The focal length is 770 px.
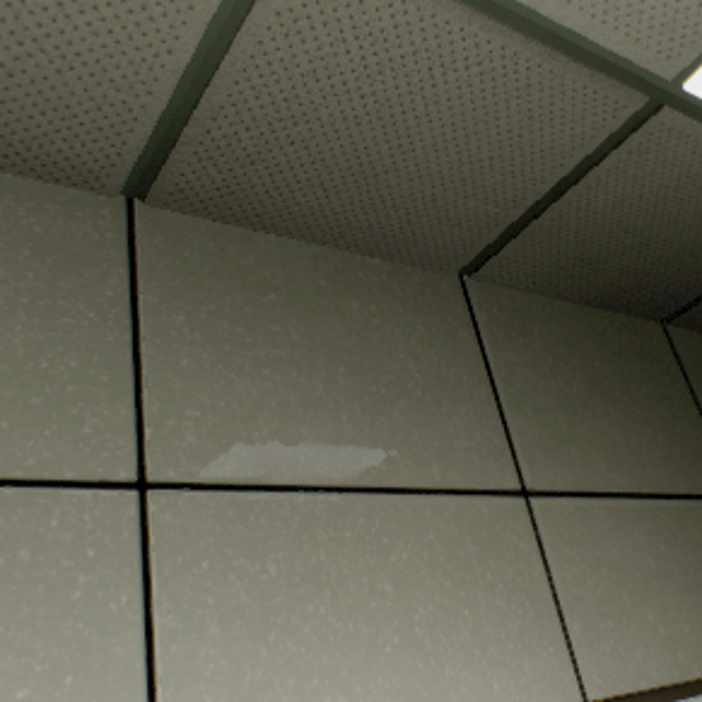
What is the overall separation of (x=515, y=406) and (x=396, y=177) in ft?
2.42

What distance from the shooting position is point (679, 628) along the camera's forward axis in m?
2.07

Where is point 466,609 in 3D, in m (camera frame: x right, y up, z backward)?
(0.26, -0.57, -1.73)

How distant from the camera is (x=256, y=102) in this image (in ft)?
5.21

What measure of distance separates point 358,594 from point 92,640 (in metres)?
0.53

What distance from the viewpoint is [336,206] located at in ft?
6.33

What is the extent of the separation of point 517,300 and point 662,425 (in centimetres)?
65

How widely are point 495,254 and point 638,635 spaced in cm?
109

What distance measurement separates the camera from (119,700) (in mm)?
1292

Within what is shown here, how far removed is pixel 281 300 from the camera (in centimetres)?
189

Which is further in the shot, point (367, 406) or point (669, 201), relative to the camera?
point (669, 201)

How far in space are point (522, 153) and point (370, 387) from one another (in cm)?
69

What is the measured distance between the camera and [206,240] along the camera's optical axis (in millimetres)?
1861

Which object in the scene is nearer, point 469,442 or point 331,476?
point 331,476

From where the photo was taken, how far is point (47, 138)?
62.7 inches

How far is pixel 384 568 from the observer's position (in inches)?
65.9

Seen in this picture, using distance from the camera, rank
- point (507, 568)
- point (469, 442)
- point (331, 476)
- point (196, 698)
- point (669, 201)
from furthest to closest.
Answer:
point (669, 201) → point (469, 442) → point (507, 568) → point (331, 476) → point (196, 698)

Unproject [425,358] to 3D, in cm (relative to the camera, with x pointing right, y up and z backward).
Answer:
(21, -1, -206)

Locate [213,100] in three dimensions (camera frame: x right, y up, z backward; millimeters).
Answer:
(-274, 515, -1566)

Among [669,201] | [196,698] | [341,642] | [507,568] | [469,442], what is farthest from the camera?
[669,201]

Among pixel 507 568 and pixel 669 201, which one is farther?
pixel 669 201

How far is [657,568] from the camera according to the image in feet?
7.02

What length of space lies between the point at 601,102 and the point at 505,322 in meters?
0.77
